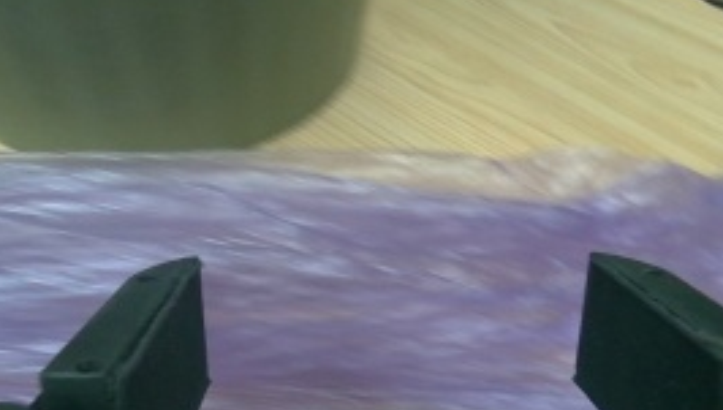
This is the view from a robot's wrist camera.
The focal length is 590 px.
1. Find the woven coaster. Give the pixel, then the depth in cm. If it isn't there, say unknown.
unknown
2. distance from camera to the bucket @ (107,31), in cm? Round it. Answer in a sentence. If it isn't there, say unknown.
The estimated depth of the bucket @ (107,31) from the camera is 16 centimetres.
